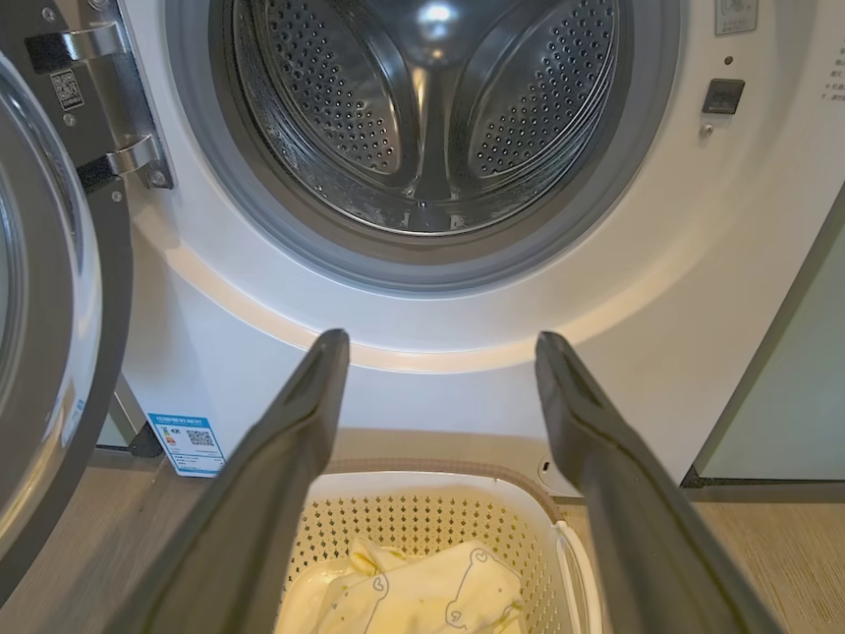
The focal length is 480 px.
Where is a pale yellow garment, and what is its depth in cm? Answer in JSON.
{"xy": [449, 593], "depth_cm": 37.9}
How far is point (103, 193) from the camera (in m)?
0.304
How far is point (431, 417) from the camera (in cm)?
48.2
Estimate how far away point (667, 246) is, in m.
0.365
